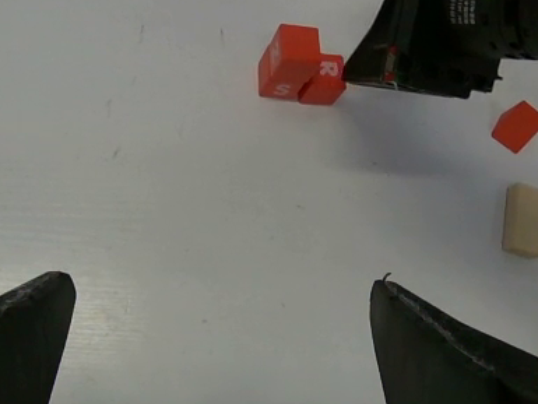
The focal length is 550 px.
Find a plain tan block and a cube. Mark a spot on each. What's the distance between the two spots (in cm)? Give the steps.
Plain tan block: at (527, 202), depth ≈ 46.1 cm
Cube: at (521, 123), depth ≈ 47.5 cm
Gap across the image ≈ 6.9 cm
Depth gap = 47.5 - 46.1 = 1.4 cm
Distance = √(gap across the image² + depth gap²) = √(6.9² + 1.4²) = 7.0 cm
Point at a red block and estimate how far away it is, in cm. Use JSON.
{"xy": [291, 60], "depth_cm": 38.5}
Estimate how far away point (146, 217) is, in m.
0.390
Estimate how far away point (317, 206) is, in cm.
42.5
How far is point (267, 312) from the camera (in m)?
0.394
